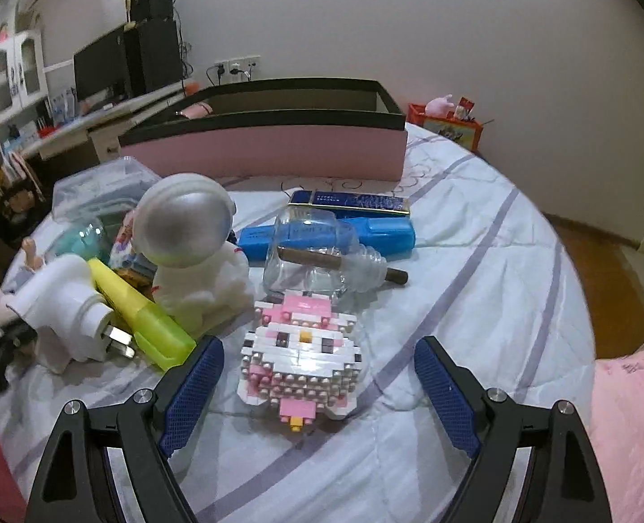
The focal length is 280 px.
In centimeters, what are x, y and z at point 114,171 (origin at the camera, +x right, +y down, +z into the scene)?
(-14.5, -6.4, 14.7)

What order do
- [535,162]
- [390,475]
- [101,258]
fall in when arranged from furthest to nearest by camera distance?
[535,162] > [101,258] > [390,475]

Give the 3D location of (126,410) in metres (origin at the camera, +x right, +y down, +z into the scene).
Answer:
(-0.056, 0.043, 0.056)

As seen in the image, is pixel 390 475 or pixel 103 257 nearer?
pixel 390 475

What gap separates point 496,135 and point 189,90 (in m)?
1.605

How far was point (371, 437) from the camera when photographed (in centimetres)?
8.6

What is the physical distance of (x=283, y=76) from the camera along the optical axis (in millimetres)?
1123

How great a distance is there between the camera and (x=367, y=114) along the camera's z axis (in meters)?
0.189

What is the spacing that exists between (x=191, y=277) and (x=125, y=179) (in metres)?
0.116

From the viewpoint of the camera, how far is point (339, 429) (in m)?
0.089

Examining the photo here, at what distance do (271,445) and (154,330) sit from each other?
0.066 meters

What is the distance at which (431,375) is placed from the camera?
9.1cm

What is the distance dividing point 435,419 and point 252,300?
0.327 ft

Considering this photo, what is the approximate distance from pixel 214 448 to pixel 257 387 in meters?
0.032

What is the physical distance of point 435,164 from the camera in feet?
0.827

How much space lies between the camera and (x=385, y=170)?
0.219 metres

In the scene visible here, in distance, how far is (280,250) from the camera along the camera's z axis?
0.128m

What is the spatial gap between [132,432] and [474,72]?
1558 mm

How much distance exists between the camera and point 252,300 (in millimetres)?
133

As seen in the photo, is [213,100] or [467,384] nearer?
[467,384]

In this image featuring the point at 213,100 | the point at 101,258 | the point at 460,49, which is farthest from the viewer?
the point at 460,49

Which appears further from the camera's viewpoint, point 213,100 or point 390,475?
point 213,100

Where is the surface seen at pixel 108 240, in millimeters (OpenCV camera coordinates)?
(-140, -14, 142)
